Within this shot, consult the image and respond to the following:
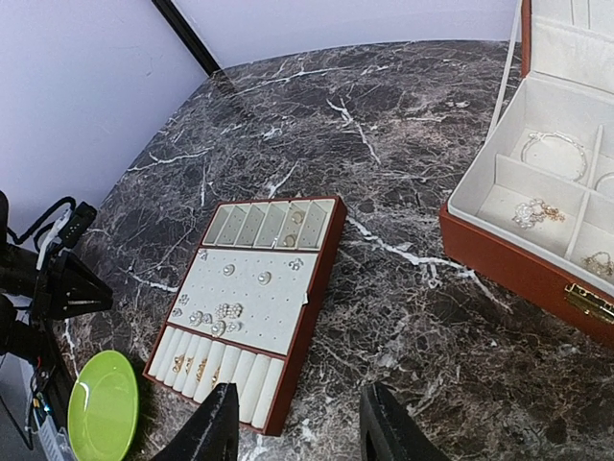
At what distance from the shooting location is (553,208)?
0.210 m

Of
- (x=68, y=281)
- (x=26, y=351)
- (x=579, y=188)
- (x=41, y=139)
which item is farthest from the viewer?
(x=41, y=139)

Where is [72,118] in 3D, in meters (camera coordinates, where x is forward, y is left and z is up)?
(0.586, 0.504, 0.252)

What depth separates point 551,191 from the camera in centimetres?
20.4

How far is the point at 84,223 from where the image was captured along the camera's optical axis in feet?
1.052

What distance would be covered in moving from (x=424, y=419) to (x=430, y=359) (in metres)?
0.042

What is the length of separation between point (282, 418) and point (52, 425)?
0.388m

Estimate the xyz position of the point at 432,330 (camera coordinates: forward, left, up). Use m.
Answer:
(0.217, -0.097, -0.072)

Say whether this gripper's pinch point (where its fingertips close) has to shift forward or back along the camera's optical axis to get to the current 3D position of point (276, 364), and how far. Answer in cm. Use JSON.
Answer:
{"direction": "forward", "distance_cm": 14.0}

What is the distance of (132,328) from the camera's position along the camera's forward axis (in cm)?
36.3

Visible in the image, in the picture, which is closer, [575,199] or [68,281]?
[575,199]

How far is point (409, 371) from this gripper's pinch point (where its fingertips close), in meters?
0.146

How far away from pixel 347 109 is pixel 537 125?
0.786 ft

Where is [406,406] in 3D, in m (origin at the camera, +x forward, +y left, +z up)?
(0.194, -0.074, -0.119)

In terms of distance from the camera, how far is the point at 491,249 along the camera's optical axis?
0.184 meters

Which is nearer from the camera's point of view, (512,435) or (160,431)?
(512,435)

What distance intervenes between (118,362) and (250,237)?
0.218 m

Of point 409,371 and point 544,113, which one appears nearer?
point 409,371

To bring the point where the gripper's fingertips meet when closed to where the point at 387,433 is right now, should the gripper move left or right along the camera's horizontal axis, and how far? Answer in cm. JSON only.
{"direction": "right", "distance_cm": 2.1}

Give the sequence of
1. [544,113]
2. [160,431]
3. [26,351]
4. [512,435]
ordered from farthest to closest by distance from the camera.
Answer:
1. [26,351]
2. [160,431]
3. [544,113]
4. [512,435]

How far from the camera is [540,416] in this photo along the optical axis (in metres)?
0.147

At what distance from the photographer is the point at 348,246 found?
0.959ft

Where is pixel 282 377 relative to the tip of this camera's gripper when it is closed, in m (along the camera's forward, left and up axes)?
(0.131, 0.012, -0.055)

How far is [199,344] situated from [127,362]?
0.113m

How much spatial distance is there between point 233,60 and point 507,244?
2.634 ft

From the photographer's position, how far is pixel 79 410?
0.309 m

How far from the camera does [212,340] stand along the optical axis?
0.272 meters
